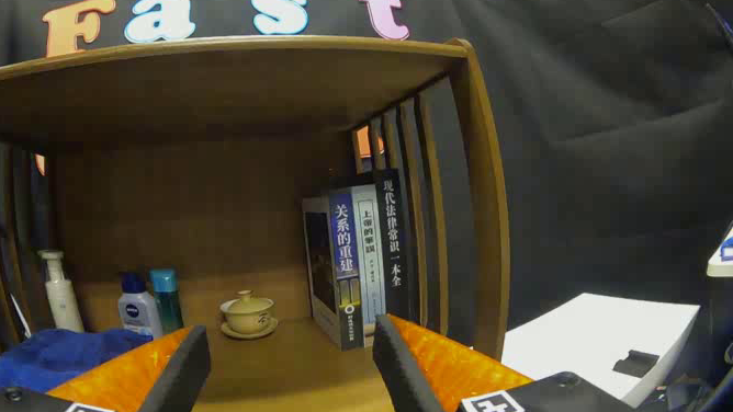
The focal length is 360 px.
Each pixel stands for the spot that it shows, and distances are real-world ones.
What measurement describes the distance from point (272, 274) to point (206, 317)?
0.451ft

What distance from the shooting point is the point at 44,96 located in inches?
7.87

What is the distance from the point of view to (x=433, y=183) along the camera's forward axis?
387mm

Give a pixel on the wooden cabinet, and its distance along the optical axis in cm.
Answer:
(474, 212), 32.5 cm

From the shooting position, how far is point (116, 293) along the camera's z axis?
45.6 cm

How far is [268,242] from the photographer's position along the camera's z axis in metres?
0.556

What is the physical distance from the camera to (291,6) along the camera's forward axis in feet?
3.199

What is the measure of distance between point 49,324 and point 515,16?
1582mm

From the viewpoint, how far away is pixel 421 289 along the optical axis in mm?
434

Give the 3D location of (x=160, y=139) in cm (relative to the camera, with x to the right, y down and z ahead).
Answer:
(-30.1, -11.2, 46.0)

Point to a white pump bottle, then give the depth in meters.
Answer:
(59, 290), 0.348 meters

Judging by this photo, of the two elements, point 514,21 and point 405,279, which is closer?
point 405,279

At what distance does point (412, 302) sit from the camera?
449 mm

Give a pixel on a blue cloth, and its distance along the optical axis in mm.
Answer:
[57, 354], 247 mm

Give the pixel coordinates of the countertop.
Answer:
(288, 403)

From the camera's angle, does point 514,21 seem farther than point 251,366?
Yes

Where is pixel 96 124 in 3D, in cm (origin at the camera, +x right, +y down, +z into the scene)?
(-30.4, -10.6, 31.5)

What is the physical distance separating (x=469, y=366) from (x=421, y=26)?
1350mm

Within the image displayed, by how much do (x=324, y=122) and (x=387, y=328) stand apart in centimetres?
42.0

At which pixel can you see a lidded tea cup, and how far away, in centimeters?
(247,312), 45.3 centimeters

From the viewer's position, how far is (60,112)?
24.8cm

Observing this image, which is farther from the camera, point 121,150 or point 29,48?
point 29,48
